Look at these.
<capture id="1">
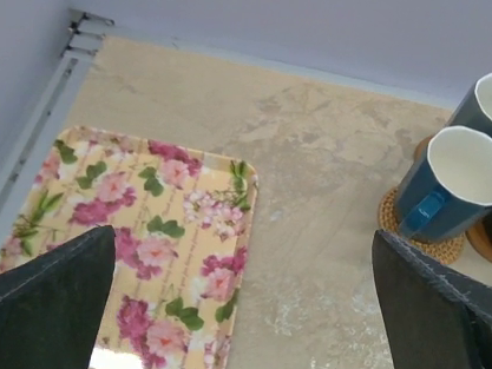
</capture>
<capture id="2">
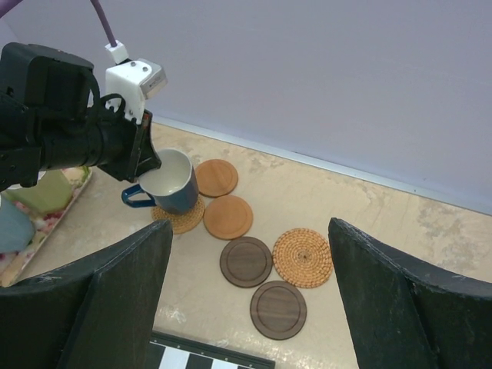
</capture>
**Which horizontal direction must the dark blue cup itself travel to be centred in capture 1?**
left

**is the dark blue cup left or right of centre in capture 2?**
left

